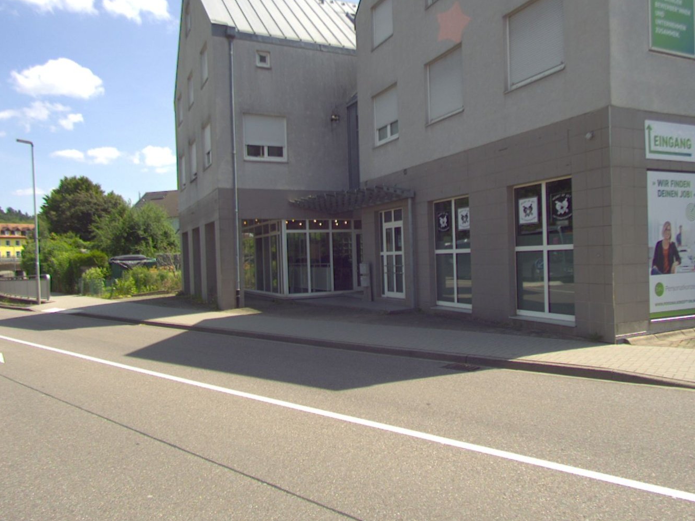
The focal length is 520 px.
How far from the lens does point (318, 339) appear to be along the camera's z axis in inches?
405

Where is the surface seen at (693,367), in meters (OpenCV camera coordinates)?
(4.31, 1.30, 6.64)

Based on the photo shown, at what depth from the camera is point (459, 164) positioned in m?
11.8

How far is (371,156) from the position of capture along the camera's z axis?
50.3ft

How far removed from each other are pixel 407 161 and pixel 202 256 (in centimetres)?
880

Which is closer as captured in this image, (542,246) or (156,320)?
(542,246)

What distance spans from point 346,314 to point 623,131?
26.1 ft

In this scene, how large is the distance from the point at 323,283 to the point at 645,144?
11608 millimetres

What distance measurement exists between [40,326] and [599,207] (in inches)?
618

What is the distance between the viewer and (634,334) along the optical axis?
8.43 meters

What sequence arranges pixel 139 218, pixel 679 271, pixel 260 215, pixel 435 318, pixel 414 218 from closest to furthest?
pixel 679 271, pixel 435 318, pixel 414 218, pixel 260 215, pixel 139 218

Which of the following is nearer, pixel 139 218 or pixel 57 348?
pixel 57 348

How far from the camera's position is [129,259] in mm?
33890

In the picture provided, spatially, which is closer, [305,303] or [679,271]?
[679,271]

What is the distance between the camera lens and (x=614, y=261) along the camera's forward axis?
835 centimetres

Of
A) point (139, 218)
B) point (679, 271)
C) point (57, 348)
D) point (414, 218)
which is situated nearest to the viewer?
point (679, 271)

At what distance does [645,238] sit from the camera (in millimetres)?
8585

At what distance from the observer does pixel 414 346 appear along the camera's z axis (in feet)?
29.3

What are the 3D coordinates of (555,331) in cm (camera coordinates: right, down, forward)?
(370, 124, 945)

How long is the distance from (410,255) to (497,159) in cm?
363

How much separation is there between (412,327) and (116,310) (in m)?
13.6

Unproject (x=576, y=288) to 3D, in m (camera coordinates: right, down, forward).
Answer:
(3.98, 0.47, 9.21)

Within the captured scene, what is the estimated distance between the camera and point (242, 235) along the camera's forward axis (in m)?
16.4
